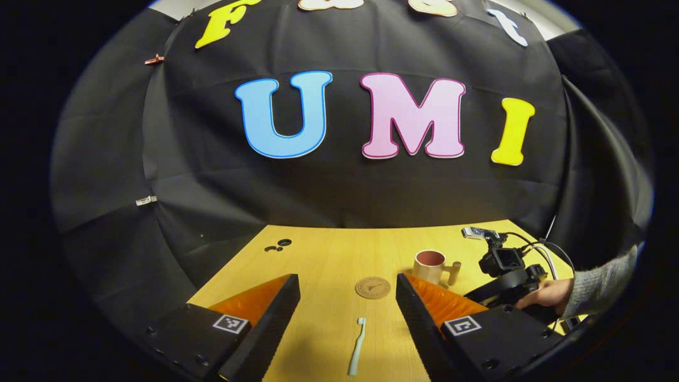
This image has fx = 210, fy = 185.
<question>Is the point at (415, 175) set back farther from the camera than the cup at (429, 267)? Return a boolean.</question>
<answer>true</answer>
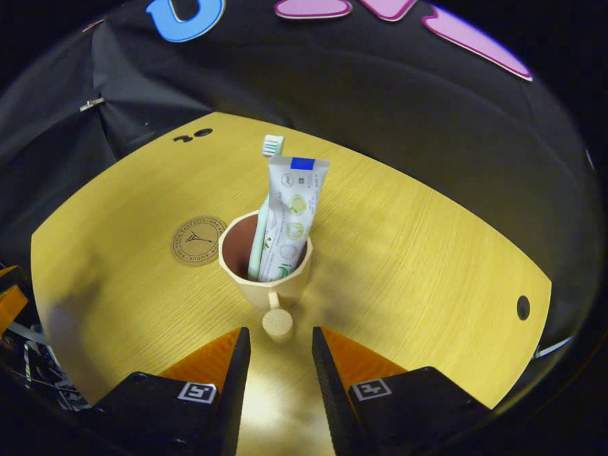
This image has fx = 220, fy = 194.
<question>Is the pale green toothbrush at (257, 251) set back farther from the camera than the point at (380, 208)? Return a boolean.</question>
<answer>false</answer>
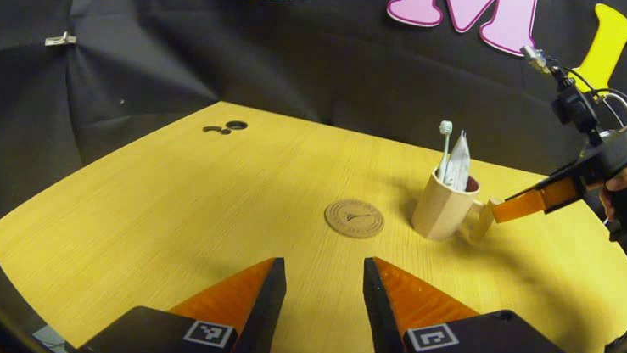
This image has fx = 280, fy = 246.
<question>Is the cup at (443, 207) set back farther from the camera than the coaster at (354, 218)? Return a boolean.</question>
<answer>false</answer>
